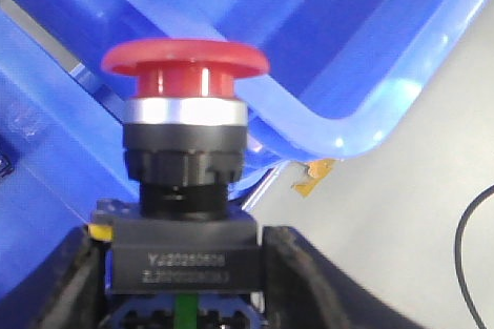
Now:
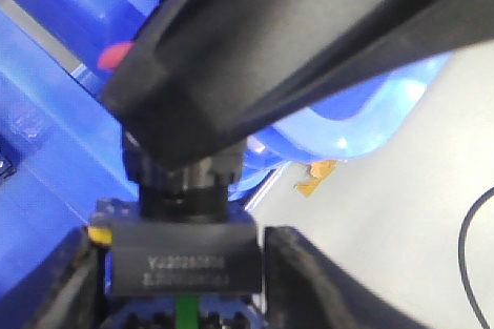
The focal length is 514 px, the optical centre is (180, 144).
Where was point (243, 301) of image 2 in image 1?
[242, 299]
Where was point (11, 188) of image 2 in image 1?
[9, 187]
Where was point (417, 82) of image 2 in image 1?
[414, 82]
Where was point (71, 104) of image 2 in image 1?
[70, 103]
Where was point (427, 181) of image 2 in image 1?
[424, 181]
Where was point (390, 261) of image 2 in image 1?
[387, 261]
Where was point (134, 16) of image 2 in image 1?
[133, 15]
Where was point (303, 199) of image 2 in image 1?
[300, 199]
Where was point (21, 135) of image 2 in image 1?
[19, 133]
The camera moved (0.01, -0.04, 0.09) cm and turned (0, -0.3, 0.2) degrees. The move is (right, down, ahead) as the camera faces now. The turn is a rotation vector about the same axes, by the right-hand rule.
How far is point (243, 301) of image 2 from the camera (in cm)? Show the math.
Match in image 1: (242, 299)
Lens distortion: small
Without the rotation = (242, 299) rotated by (0, 0.3, -0.2) degrees = (245, 299)
Disparity in x = 245 - 243 = 2 px, too small to triangulate
Estimated depth: about 11.0 cm
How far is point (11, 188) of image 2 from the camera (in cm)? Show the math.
Match in image 1: (9, 187)
Lens distortion: small
Without the rotation = (9, 187) rotated by (0, 0.3, -0.2) degrees = (12, 188)
Disparity in x = 12 - 11 = 1 px, too small to triangulate
Estimated depth: about 31.7 cm
